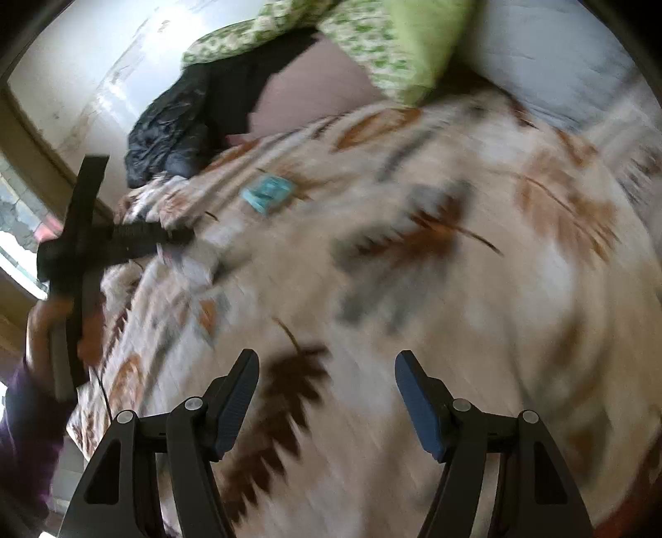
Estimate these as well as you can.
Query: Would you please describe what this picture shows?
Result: Two dark gripper jaws reach over a bed covered with a leaf-patterned blanket, with pillows and dark fabric at the far end and a hand holding a black device on the left.
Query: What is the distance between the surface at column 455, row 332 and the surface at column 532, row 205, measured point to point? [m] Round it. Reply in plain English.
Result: They're about 0.15 metres apart.
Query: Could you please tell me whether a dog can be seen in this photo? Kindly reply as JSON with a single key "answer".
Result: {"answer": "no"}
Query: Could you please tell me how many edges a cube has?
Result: Twelve edges.
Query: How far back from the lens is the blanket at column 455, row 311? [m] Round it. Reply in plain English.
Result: Looks like 0.16 metres.
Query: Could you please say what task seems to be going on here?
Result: Someone seems to be using hand-held grippers over a bed, perhaps to pick up or tidy the items on it.
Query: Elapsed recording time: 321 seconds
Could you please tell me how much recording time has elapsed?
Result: The elapsed recording time is 321 seconds.
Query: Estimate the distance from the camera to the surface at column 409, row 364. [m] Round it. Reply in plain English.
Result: 0.10 metres from the camera.
